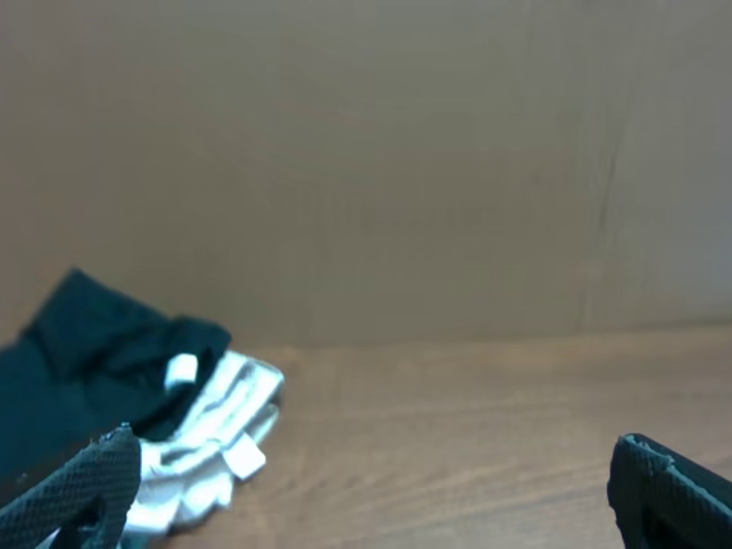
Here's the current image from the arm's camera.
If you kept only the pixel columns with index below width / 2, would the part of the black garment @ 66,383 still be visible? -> yes
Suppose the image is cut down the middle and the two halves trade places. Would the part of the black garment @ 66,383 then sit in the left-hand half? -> no
